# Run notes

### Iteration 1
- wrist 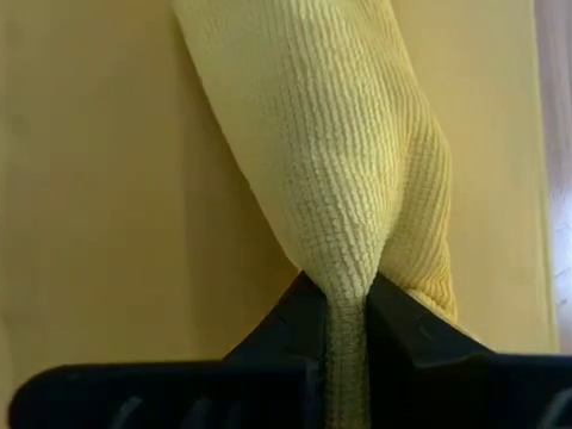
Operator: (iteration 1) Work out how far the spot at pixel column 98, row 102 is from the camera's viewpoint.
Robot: 12.6 centimetres
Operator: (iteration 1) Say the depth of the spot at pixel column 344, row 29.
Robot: 10.7 centimetres

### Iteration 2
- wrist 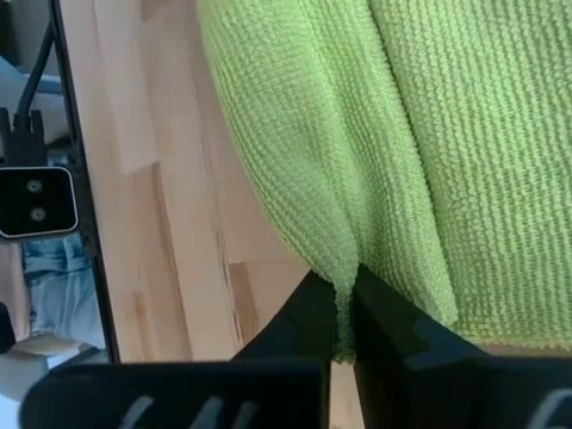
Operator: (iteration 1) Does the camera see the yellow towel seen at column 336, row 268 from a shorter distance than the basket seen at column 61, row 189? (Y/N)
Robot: Y
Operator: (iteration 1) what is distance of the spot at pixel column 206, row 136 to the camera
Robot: 13.4 centimetres
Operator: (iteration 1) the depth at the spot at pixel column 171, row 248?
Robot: 12.9 centimetres
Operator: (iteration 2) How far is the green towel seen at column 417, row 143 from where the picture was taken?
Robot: 10.4 centimetres
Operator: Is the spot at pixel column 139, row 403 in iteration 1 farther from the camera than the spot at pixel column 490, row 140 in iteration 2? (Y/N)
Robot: N
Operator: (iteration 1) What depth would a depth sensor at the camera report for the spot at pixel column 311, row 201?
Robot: 9.7 centimetres
